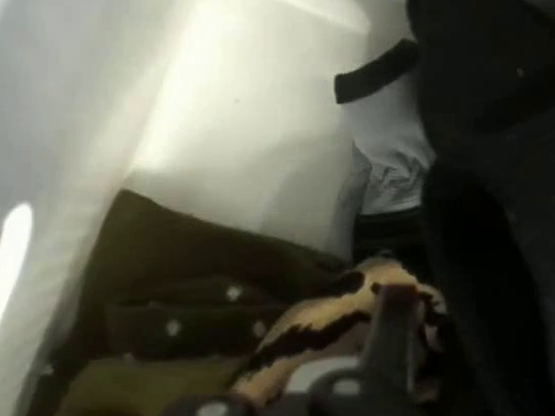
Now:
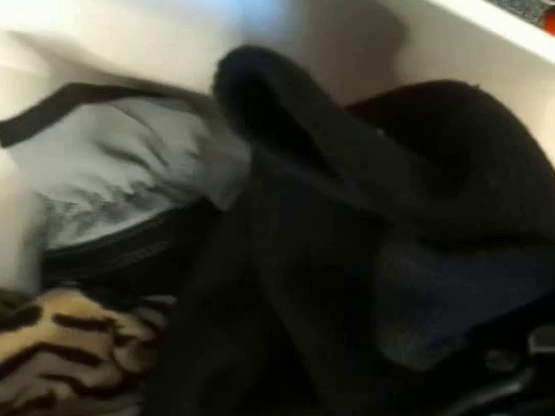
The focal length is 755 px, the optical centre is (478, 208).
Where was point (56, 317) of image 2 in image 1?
[375, 287]
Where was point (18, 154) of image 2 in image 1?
[348, 111]
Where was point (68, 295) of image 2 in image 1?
[387, 264]
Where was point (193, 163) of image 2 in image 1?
hidden
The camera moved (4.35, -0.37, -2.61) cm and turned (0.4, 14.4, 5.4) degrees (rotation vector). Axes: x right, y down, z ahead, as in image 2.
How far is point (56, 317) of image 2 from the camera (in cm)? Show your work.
Same point in image 1: (375, 287)
Lens distortion: small
With the camera's turn undone = (375, 287) rotated by (-0.4, -14.4, -5.4) degrees = (180, 317)
Shift in x = 180 − 56 = 124 px
Pixels from centre = 180 − 478 = -298 px
Depth = (focal length × move right − pixels from centre × move ahead) / shift = (755 × 4.35 − (-298) × (-2.61)) / 124 = (3284.25 − 777.78) / 124 = 2506.47 / 124 = 20.2 cm
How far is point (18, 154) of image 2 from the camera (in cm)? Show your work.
Same point in image 1: (348, 111)
Lens distortion: small
With the camera's turn undone = (348, 111) rotated by (-0.4, -14.4, -5.4) degrees = (130, 132)
Shift in x = 130 − 18 = 112 px
Pixels from centre = 130 − 478 = -348 px
Depth = (focal length × move right − pixels from centre × move ahead) / shift = (755 × 4.35 − (-348) × (-2.61)) / 112 = (3284.25 − 908.28) / 112 = 2375.97 / 112 = 21.2 cm
